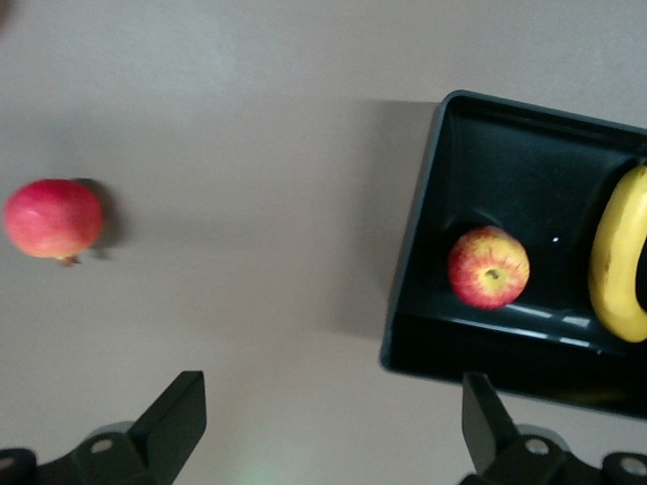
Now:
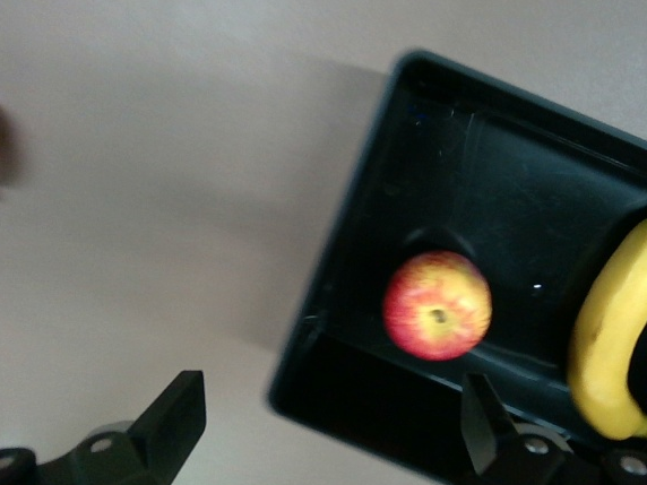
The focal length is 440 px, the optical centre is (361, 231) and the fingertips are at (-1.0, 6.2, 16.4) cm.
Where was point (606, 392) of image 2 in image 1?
[622, 307]
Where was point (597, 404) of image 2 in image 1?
[617, 317]
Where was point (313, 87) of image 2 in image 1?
[359, 122]
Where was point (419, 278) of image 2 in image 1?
[474, 249]
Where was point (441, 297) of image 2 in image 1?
[493, 260]
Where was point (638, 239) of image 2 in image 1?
[623, 189]
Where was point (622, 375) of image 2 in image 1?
[632, 292]
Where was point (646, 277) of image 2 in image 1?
[635, 216]
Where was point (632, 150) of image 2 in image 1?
[610, 130]
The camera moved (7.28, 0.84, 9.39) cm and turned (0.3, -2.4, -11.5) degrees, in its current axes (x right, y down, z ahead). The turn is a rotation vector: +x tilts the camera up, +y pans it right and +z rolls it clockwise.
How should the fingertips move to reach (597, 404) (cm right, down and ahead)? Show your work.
Match in image 1: (617, 317)
Lens distortion: small
Corrected for the turn = (617, 317) rotated by (-0.3, 2.4, 11.5) degrees = (619, 374)
Shift in y = 374 - 404 = -30 px
Pixels from centre = 374 - 231 = 143 px
Depth = (focal length × move down - pixels from centre × move ahead) / shift = (440 × 0.84 - 143 × 9.39) / (-30) = (369.6 - 1342.77) / (-30) = -973.17 / (-30) = 32.4 cm
Right of the camera ≈ 17.7 cm
Down from the camera ≈ 12.9 cm
From the fingertips = (right, down, depth) - fingertips = (17.7, 12.9, 32.4) - (-1.0, 6.2, 16.4) = (18.7, 6.7, 16.0) cm
Is that point where the fingertips would close? no
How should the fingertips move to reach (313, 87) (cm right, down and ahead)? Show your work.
Match in image 1: (359, 122)
Lens distortion: small
Corrected for the turn = (359, 122) rotated by (-0.3, 2.4, 11.5) degrees = (399, 128)
Shift in x = 399 - 313 = 86 px
Pixels from centre = 399 - 361 = 38 px
Depth = (focal length × move right - pixels from centre × move ahead) / shift = (440 × 7.28 - 38 × 9.39) / 86 = (3203.2 - 356.82) / 86 = 2846.38 / 86 = 33.1 cm
Right of the camera = (x - centre x) × depth / focal length = (313 - 361) × 33.1 / 440 = -3.6 cm
Down from the camera = (y - centre y) × depth / focal length = (87 - 231) × 33.1 / 440 = -10.8 cm
From the fingertips = (right, down, depth) - fingertips = (-3.6, -10.8, 33.1) - (-1.0, 6.2, 16.4) = (-2.6, -17.0, 16.7) cm
Is that point where the fingertips would close? no
